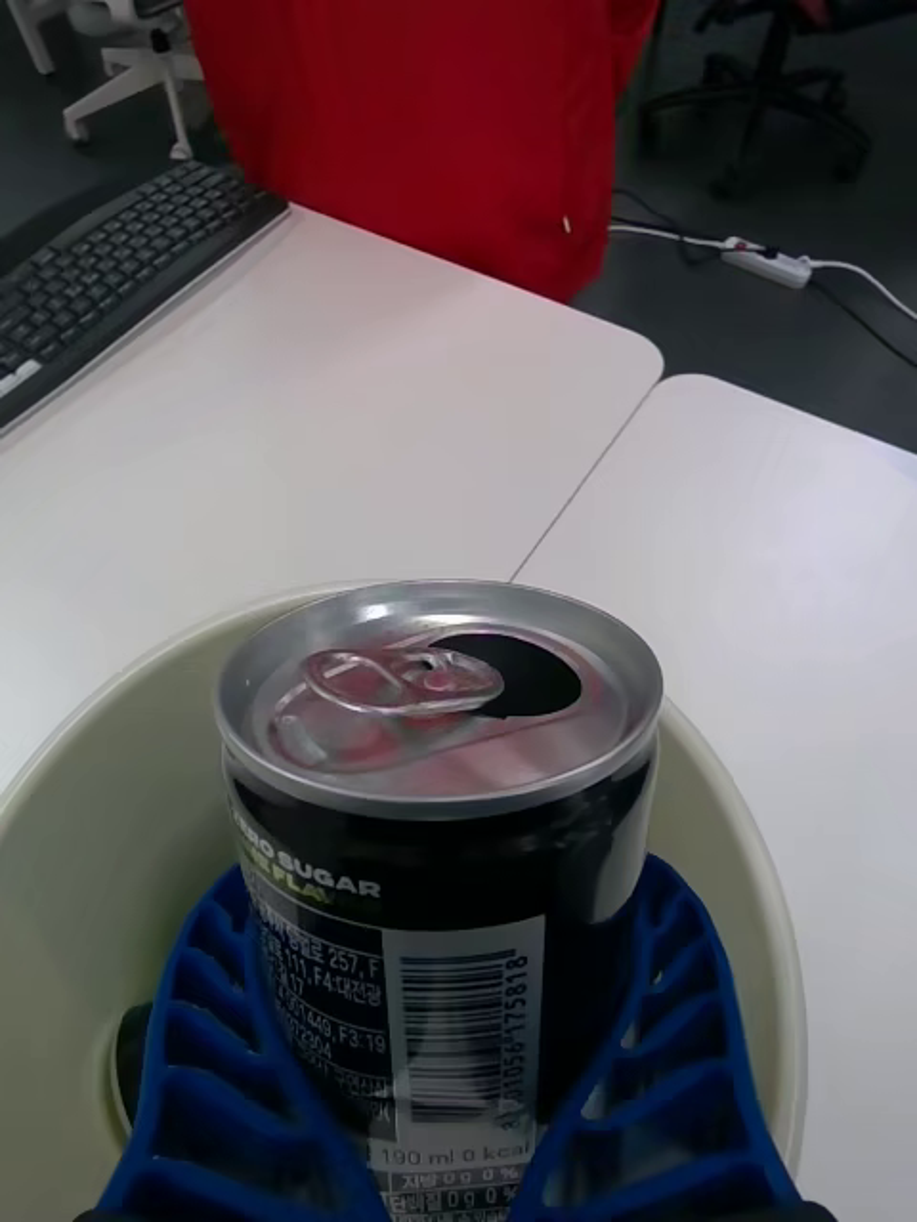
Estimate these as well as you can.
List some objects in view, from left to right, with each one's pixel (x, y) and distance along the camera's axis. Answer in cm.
- black keyboard: [75, 296], 62.7 cm
- white plastic bin: [117, 825], 24.6 cm
- red cloth: [478, 134], 62.8 cm
- white power strip: [776, 266], 188.6 cm
- black office chair: [818, 96], 226.6 cm

